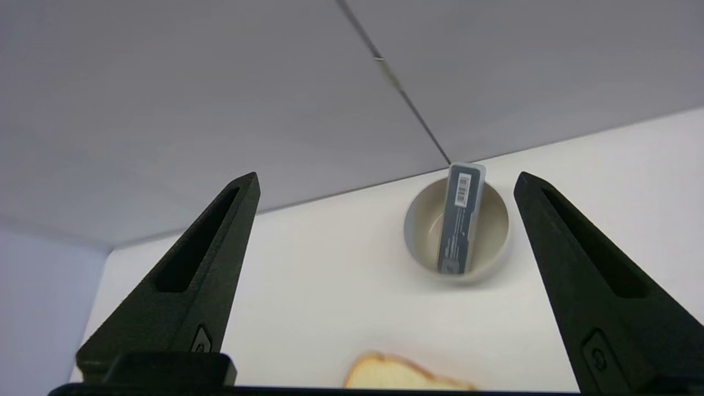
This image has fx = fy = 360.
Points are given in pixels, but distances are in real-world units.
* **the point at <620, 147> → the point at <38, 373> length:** 1024 mm
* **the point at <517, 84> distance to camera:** 334 mm
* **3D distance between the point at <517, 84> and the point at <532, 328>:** 242 mm
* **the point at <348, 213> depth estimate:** 542 mm
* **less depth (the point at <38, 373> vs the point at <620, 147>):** The point at <620, 147>
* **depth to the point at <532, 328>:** 361 mm
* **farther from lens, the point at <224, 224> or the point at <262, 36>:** The point at <262, 36>
